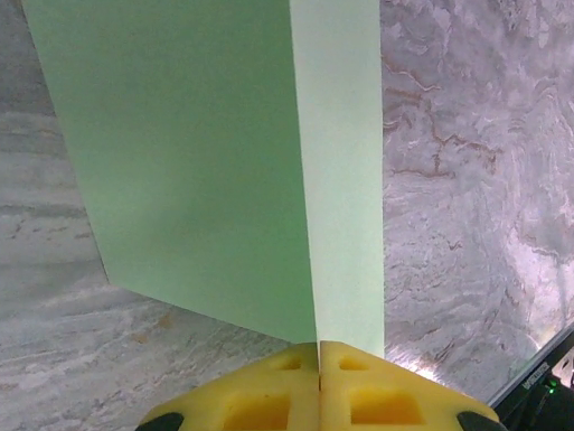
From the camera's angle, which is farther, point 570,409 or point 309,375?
point 570,409

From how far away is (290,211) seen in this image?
7.8 cm

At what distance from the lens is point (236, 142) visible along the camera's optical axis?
0.246 feet

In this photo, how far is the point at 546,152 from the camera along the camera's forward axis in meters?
0.260

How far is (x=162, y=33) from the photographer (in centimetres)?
7.3

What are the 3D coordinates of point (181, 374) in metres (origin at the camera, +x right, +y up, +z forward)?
(-0.032, -0.048, 0.136)

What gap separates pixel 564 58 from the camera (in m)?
0.240

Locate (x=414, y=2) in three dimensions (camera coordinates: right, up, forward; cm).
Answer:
(4.6, 7.6, 15.2)

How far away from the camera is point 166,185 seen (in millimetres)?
87

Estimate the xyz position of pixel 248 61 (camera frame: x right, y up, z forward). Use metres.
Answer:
(-0.006, 0.024, 0.068)

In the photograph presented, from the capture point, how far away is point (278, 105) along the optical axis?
0.070 metres

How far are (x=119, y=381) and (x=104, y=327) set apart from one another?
0.059 ft

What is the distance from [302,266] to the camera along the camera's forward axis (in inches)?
3.34

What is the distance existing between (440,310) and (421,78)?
124 mm

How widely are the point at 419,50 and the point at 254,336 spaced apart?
11.9cm

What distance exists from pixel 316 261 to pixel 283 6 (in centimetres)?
4.6

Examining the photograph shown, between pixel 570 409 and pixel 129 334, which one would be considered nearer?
pixel 129 334

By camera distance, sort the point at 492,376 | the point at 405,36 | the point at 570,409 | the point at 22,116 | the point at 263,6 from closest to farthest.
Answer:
the point at 263,6 < the point at 22,116 < the point at 405,36 < the point at 492,376 < the point at 570,409

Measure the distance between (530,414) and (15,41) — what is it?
1.360 ft

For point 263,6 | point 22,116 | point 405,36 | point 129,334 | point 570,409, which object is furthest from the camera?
point 570,409

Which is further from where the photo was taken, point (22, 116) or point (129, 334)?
point (129, 334)

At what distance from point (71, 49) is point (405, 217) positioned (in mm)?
141

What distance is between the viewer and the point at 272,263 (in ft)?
0.280
